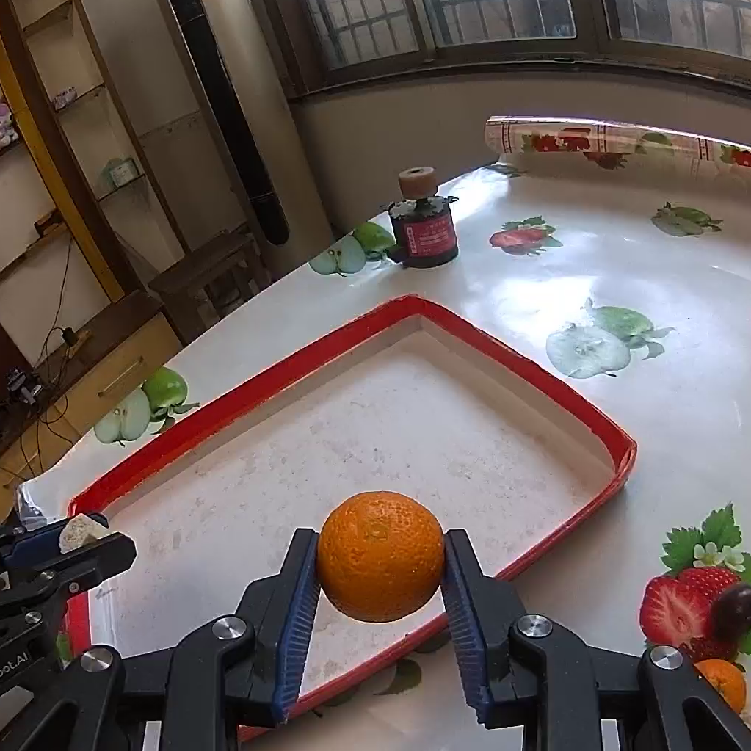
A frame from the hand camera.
- Which way, right or left in the camera's view, would the dark grape at pixel (742, 607) move if kicked on the side turned toward the orange at pixel (381, 556)?
- right
- To approach the dark grape at pixel (742, 607) from the side away from the orange at pixel (381, 556), do I come in from the right or left, in the camera view?
- right
